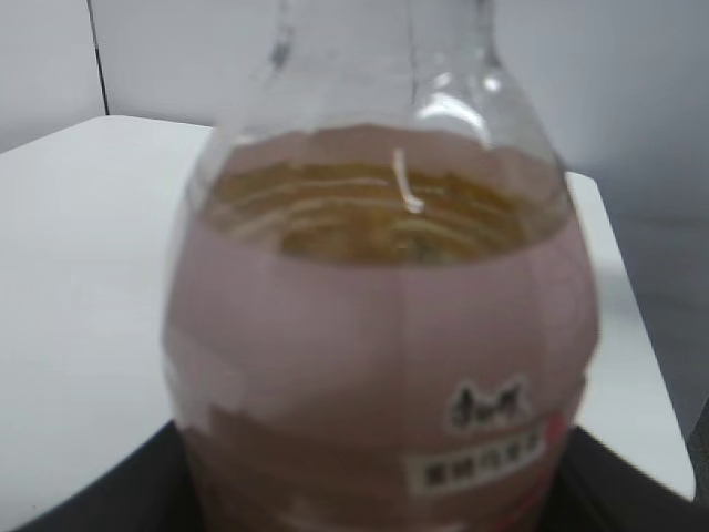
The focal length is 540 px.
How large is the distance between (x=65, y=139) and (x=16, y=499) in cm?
37.8

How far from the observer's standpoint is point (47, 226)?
0.367 m

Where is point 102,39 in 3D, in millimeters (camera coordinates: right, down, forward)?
(-258, -214, 555)

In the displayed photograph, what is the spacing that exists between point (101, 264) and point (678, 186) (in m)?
0.451

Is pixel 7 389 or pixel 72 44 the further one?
pixel 72 44

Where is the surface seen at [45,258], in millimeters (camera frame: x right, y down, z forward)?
(-191, 5, 335)

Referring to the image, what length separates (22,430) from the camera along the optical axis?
0.226 metres

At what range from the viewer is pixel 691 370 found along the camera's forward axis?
54.1 cm

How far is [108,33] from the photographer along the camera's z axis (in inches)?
21.64

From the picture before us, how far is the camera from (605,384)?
25.7 centimetres

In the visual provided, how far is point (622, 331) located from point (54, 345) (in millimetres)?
293

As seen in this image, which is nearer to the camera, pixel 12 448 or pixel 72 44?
pixel 12 448

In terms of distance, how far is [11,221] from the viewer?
369 mm

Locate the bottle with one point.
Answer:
(382, 333)

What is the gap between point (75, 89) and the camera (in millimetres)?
560

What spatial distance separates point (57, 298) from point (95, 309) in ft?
0.083

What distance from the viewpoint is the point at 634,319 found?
305mm
